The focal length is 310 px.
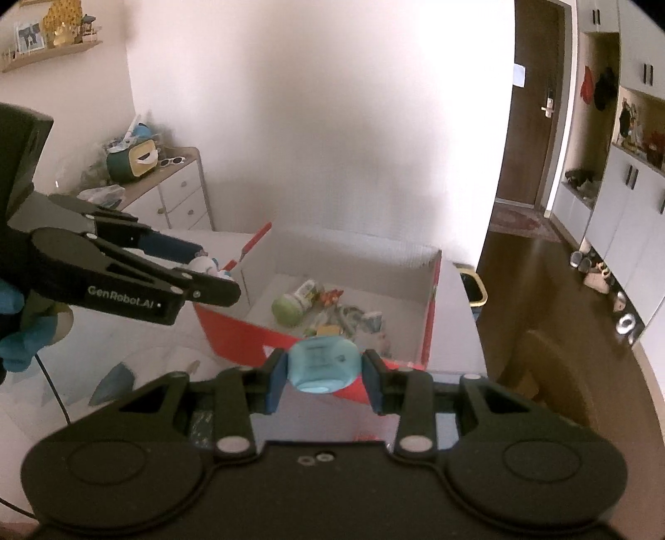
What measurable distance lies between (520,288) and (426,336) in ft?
5.40

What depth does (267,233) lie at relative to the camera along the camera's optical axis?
0.47 m

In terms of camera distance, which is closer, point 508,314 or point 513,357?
point 513,357

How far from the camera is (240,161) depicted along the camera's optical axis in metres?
1.17

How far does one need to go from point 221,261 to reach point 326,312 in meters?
0.26

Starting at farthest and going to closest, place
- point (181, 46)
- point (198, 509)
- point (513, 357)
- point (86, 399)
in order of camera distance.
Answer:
point (181, 46) → point (513, 357) → point (86, 399) → point (198, 509)

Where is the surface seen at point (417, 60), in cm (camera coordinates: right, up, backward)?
(30.6, 74.8, -81.0)

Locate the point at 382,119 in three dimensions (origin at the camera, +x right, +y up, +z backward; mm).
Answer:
(201, 579, -976)

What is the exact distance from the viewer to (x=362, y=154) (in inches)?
42.44

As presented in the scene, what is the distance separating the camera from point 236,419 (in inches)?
2.84

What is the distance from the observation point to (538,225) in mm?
2111

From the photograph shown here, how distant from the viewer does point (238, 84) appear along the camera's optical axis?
96.3 cm

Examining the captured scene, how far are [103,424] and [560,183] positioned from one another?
2918 millimetres

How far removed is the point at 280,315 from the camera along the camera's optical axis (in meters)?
0.43

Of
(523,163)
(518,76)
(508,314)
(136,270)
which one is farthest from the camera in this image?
(523,163)

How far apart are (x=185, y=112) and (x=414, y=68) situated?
0.91 meters

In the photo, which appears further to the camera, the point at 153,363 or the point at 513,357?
the point at 513,357

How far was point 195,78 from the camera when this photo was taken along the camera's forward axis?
3.138 feet

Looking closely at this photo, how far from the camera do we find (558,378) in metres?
0.33

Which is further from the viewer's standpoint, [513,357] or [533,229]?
[533,229]

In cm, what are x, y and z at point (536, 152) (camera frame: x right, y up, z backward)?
(181.3, 112.6, -204.8)

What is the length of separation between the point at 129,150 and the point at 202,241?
624 mm

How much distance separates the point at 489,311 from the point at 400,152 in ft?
3.12
